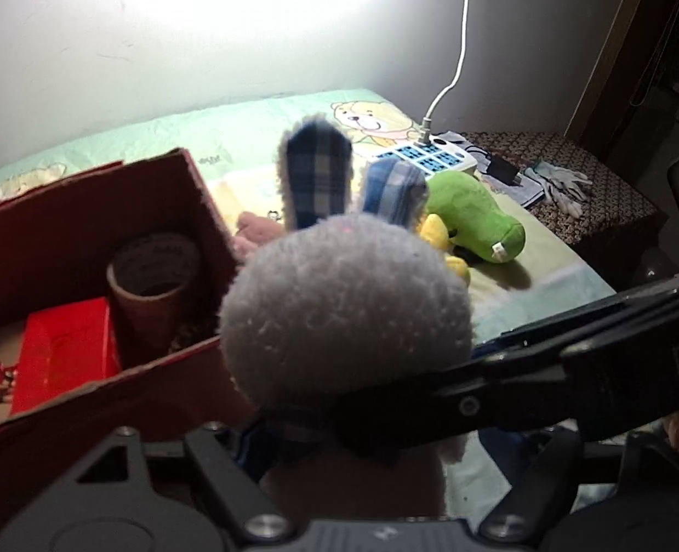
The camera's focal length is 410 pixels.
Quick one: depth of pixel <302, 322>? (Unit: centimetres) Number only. 10.5
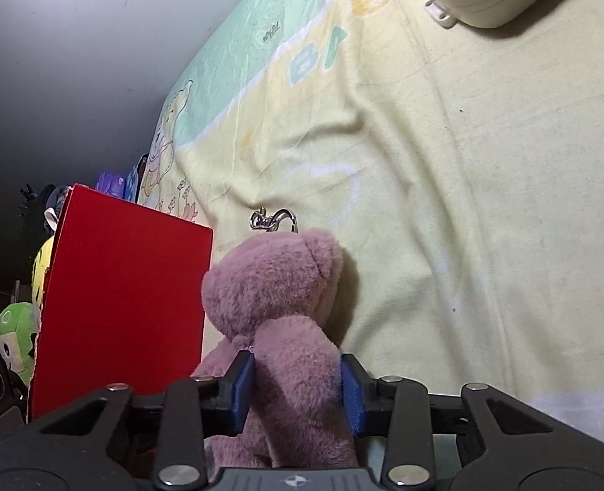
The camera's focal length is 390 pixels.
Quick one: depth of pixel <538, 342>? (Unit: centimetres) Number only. 11.0
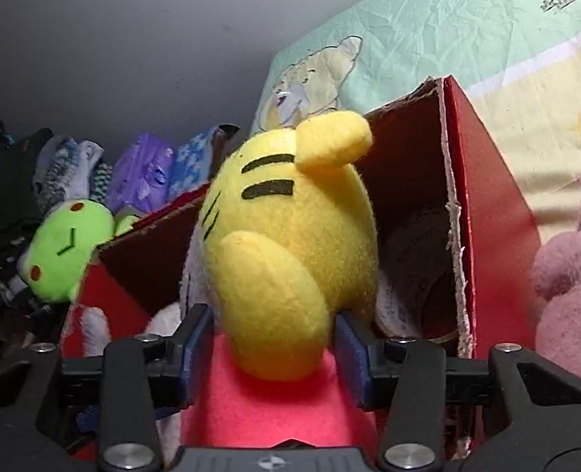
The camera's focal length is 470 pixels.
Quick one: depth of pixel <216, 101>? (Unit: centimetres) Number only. 74.7
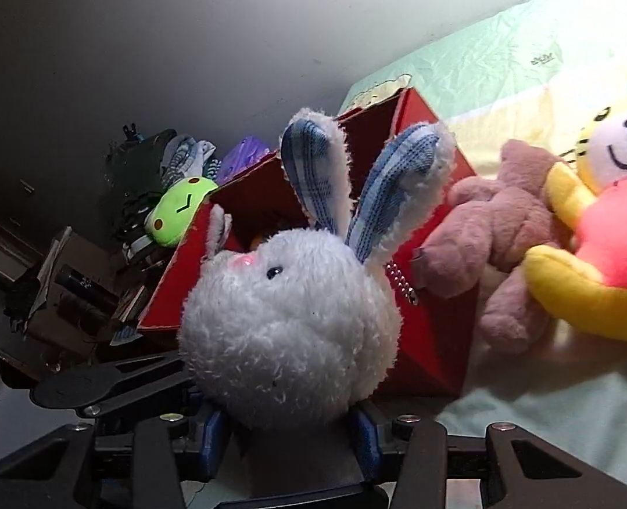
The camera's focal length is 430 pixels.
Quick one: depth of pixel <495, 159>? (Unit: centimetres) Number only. 38.2
